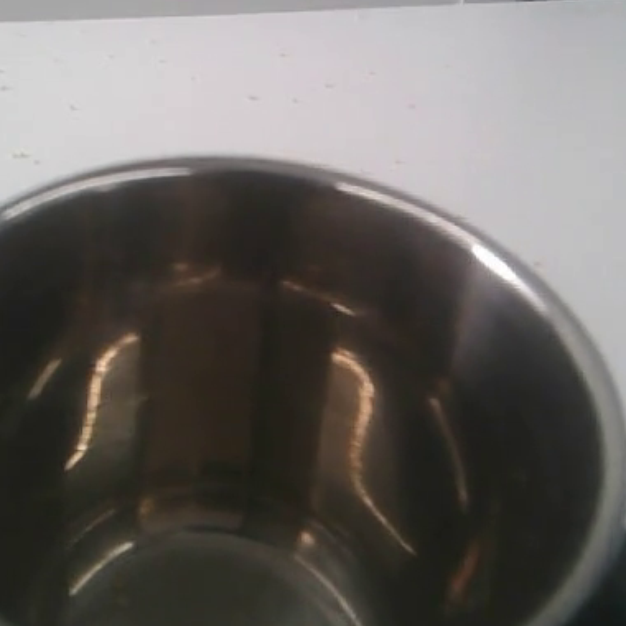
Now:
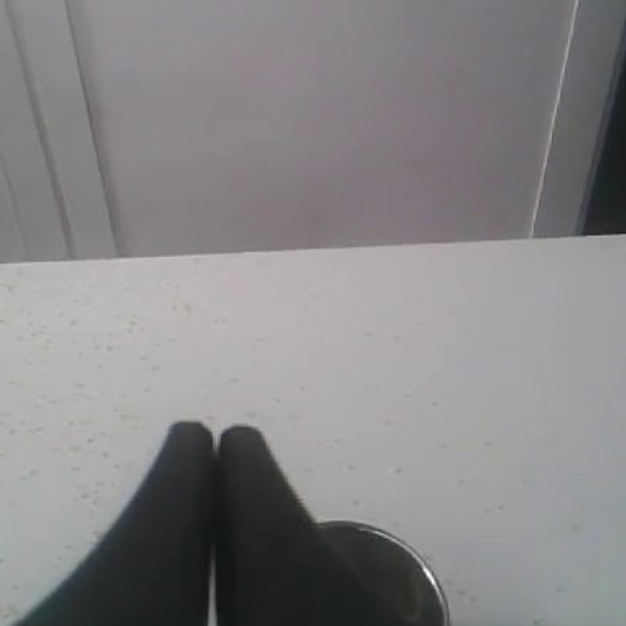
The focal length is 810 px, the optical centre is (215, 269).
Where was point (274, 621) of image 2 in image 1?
on the gripper
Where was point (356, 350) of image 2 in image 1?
[227, 113]
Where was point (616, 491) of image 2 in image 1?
out of view
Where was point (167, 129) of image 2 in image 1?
out of view
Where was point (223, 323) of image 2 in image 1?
[12, 90]
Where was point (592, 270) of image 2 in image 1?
[568, 27]
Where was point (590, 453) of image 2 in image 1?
[624, 217]
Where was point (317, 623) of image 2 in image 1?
on the gripper
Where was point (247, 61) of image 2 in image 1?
out of view
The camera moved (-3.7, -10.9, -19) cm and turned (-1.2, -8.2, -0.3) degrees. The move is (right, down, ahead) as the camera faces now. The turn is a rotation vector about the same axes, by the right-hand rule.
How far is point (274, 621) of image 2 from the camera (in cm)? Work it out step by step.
Match in image 1: it moves with the camera, so can't triangulate
Estimated depth ≈ 6.9 cm
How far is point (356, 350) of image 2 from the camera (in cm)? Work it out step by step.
Match in image 1: (227, 113)
Lens distortion: small
Without the rotation = (227, 113) rotated by (1.2, 8.2, 0.3) degrees = (345, 94)
Shift in y = 94 - 350 = -256 px
Pixels from centre = 94 - 269 = -175 px
Depth = (focal length × move down - pixels from centre × move ahead) / shift = (810 × (-10.9) - (-175) × (-19)) / (-256) = (-8829 - 3325) / (-256) = -12154 / (-256) = 47.5 cm
